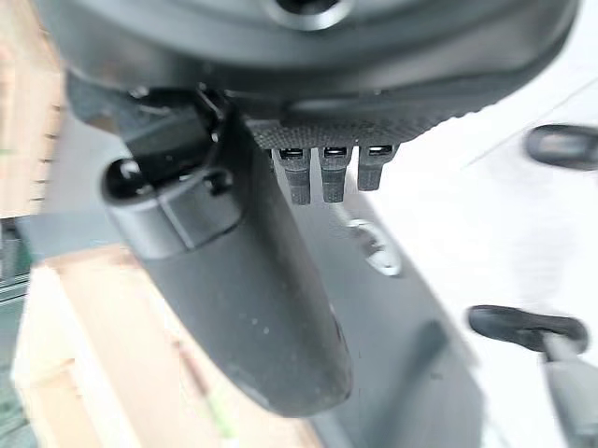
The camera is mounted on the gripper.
| the point at [72, 409] to the point at [586, 60] dist (centimetres) | 100 |
| Distance (the point at [214, 262], the point at [569, 135]) (centimetres) | 62 |
| d(the point at [527, 157], the point at [275, 120]) (centimetres) | 59 |
| depth at the point at [72, 409] (centimetres) | 47 |
| depth order the point at [275, 120] vs the point at [569, 135] - farther | point at [569, 135] |
| the point at [586, 60] range from camera (centimetres) | 42 |
| larger camera distance the point at [513, 301] or the point at [214, 262] | point at [513, 301] |
| lens-to-point at [527, 157] distance (centimetres) | 49 |
